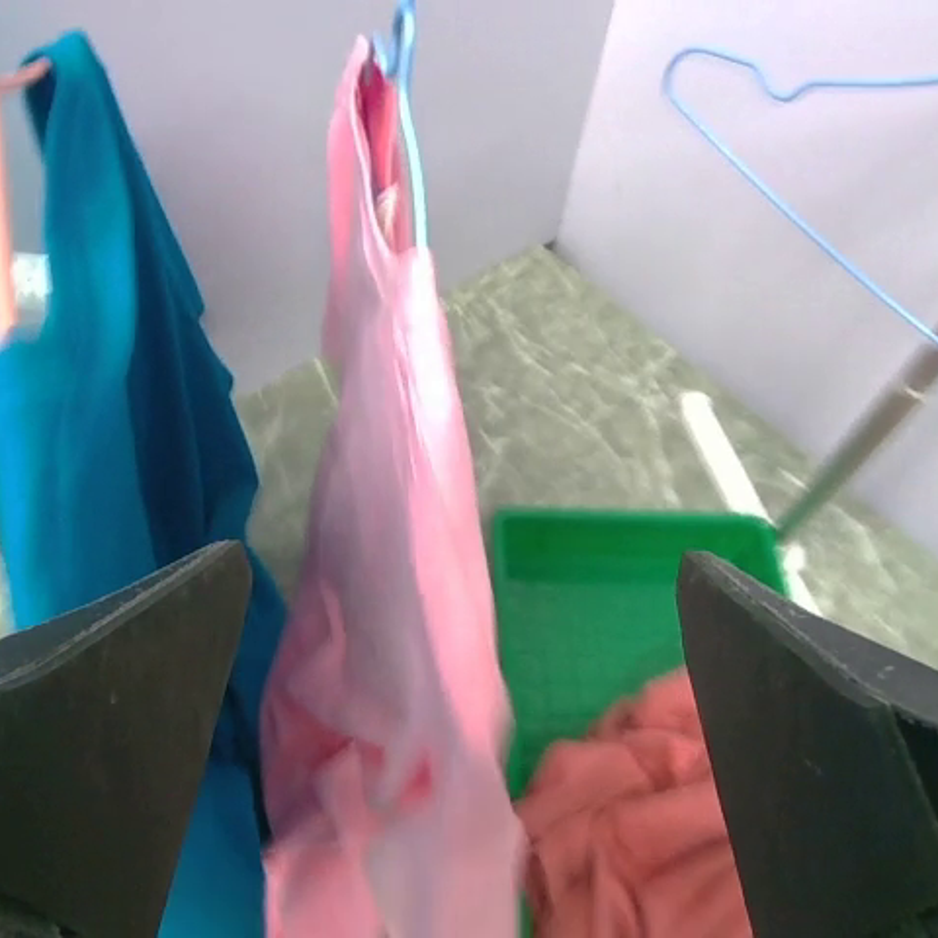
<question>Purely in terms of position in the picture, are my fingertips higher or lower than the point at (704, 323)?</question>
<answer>lower</answer>
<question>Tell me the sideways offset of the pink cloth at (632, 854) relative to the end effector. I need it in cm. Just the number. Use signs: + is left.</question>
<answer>-9.3</answer>
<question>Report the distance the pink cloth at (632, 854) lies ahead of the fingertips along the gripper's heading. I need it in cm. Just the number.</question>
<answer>3.9</answer>
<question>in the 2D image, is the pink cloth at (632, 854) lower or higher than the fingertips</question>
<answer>lower</answer>
